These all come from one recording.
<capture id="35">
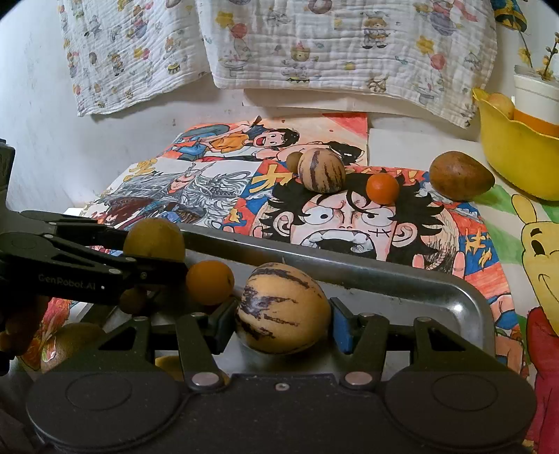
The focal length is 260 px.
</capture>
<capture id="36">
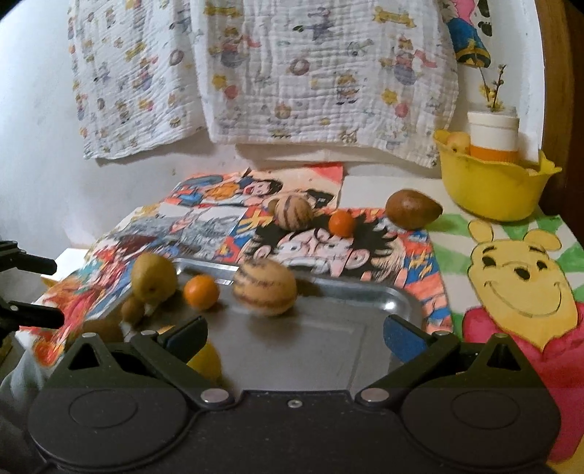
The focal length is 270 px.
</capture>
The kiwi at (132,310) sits 24 centimeters from the camera.
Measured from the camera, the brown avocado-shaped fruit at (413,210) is 31 centimeters away.
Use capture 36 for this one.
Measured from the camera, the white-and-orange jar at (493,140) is 28 centimeters away.
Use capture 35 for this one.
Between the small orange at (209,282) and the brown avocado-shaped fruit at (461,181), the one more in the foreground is the small orange.
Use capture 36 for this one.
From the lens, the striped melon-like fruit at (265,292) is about 21 centimeters away.
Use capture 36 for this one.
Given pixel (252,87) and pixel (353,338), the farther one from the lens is pixel (252,87).
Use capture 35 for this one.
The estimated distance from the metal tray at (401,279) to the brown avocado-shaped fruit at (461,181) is 14 centimeters.
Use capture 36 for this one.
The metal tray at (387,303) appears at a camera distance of 22 centimeters.
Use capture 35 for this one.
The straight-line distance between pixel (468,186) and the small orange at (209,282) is 25 centimeters.
